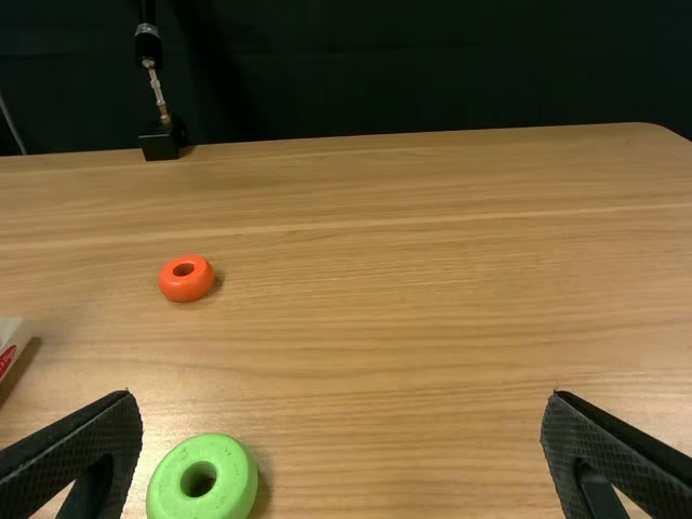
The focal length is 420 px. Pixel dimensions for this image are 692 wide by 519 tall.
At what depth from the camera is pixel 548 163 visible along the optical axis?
1.654 feet

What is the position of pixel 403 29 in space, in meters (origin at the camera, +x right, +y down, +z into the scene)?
(0.095, -0.342, 0.613)

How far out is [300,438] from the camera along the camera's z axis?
240 mm

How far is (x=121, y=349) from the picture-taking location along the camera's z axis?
30.1cm

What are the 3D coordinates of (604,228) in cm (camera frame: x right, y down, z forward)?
(25.0, -3.1, 39.1)

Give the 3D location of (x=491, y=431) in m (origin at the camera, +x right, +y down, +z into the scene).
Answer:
(0.087, 0.098, 0.239)

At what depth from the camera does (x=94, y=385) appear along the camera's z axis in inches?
10.88

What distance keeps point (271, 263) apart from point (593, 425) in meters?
0.317

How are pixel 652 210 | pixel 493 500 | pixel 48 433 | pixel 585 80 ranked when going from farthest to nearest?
pixel 585 80 → pixel 652 210 → pixel 493 500 → pixel 48 433

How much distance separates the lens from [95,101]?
0.692 m

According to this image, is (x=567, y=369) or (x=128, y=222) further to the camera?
(x=128, y=222)

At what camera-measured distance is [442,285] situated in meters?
0.338

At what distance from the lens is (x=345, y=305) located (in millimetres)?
326

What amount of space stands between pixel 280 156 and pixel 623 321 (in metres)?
0.423

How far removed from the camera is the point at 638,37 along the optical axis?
60.6 centimetres

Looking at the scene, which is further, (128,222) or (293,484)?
(128,222)

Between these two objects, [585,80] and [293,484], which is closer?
[293,484]

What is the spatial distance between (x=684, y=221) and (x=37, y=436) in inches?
19.94

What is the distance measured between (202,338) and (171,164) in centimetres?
33.2

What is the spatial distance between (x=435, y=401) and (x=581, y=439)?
0.606 feet

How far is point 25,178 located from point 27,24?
27.6 centimetres

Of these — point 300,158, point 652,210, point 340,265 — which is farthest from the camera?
point 300,158

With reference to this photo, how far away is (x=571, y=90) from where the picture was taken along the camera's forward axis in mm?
650
